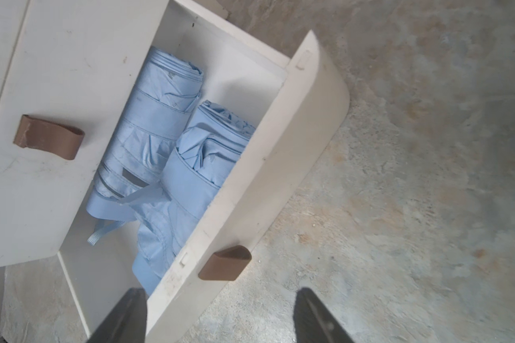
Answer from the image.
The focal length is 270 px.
1. Along the direction of approach, how far does the brown handle at (43, 135) lie ahead of the tips?
(A) 5.4cm
(B) 1.6cm
(C) 9.8cm
(D) 3.0cm
C
2. Along the direction of approach, how far does the drawer at (289, 95) lie ahead of the tips?
(A) 6.6cm
(B) 14.0cm
A
3. what correction lines the end effector up with the brown handle at (43, 135)? horizontal and vertical
(A) left 11.7cm; up 1.4cm
(B) right 11.7cm; up 1.4cm
A
4. Please state the horizontal and vertical adjustment that aligns the gripper's axis with the drawer at (289, 95).
(A) left 3.4cm; down 4.9cm
(B) right 3.4cm; down 4.9cm
(C) right 3.4cm; up 4.9cm
(D) left 3.4cm; up 4.9cm
C
